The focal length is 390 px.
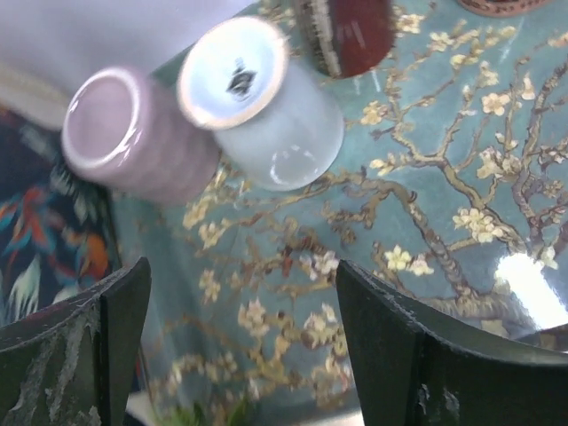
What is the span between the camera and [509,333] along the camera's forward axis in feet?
0.744

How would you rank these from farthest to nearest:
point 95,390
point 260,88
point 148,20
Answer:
point 148,20 > point 260,88 > point 95,390

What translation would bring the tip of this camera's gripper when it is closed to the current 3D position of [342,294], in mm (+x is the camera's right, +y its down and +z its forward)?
(37, 8, -5)

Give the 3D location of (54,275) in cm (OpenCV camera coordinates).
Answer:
(-13.5, 3.7, 21.5)

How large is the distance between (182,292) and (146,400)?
0.082 m

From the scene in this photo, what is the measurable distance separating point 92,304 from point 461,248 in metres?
0.216

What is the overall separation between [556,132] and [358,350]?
0.199 metres

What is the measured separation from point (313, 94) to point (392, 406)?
186mm

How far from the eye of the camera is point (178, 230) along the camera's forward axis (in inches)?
12.42

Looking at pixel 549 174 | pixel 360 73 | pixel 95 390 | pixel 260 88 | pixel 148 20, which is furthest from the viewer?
pixel 148 20

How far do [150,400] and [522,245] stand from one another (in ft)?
0.887

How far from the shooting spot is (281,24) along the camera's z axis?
31.7 cm

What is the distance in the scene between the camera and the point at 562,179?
23.1 cm

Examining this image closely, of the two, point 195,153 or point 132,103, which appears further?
point 195,153

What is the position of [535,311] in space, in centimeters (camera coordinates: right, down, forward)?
(14.1, 5.6, 22.5)

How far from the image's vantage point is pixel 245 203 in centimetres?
29.7

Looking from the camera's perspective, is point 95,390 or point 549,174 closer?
point 95,390

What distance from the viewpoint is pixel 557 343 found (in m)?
0.218

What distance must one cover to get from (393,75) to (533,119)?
9.0 cm

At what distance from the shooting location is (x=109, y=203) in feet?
1.081

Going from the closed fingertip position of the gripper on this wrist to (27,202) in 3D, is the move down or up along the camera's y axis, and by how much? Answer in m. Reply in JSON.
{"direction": "up", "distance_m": 0.027}

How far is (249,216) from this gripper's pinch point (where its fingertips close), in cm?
14.8

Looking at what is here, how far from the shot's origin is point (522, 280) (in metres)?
0.229

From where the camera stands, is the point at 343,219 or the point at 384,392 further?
the point at 343,219

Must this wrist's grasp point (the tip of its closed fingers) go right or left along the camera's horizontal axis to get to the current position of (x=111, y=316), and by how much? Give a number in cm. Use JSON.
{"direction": "left", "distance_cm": 3.1}

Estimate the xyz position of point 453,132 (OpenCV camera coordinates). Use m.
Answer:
(0.108, -0.052, 0.255)

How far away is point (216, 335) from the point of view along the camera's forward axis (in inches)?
11.31
